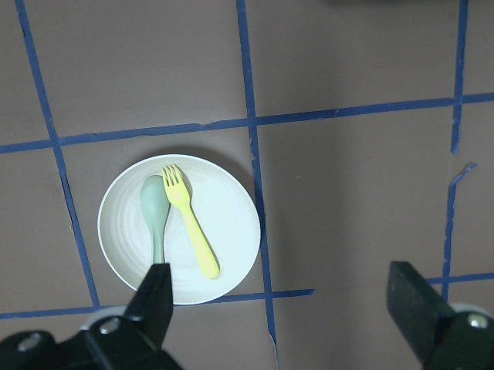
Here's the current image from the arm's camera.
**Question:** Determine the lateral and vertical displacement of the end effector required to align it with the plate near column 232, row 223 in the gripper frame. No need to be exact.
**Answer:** Left 4cm; down 7cm

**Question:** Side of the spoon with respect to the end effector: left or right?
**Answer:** Left

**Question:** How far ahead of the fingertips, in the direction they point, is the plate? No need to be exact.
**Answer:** About 29cm

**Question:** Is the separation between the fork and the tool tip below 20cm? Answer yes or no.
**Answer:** No

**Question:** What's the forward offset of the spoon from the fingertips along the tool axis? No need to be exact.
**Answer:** About 27cm

